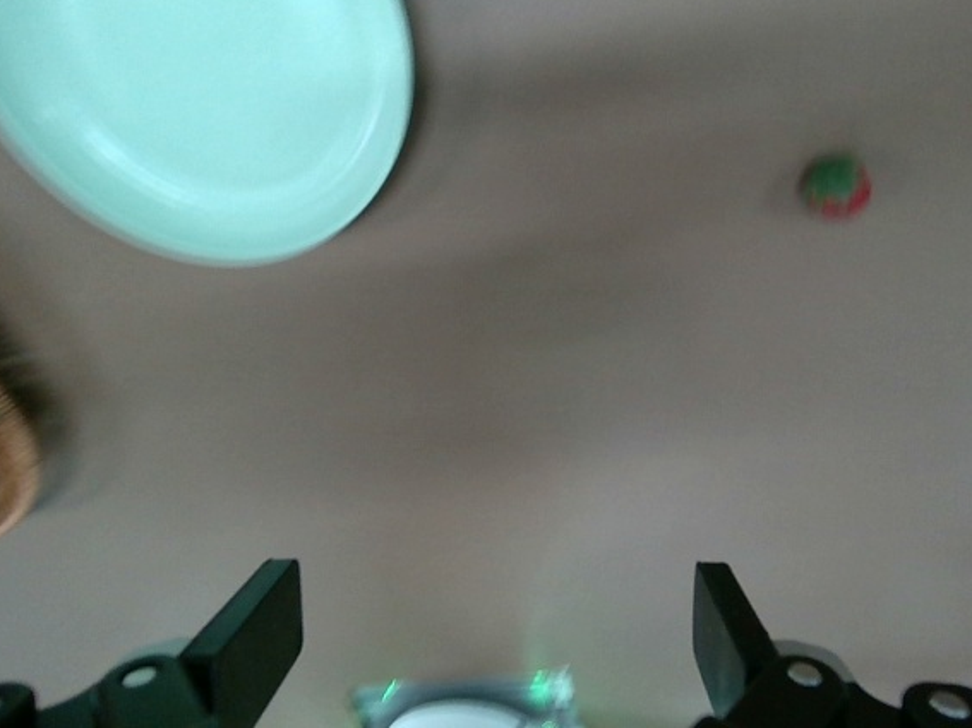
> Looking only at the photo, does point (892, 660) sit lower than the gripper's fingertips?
yes
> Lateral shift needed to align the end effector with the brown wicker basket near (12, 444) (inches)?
left 12.0
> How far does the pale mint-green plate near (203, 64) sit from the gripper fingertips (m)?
0.282
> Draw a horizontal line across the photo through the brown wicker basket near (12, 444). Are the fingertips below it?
yes
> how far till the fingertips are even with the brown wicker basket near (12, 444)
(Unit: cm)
22.4
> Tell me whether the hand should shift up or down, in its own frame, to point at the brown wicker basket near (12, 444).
down
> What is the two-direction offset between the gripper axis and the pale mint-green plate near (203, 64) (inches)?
left 5.9, up 6.8
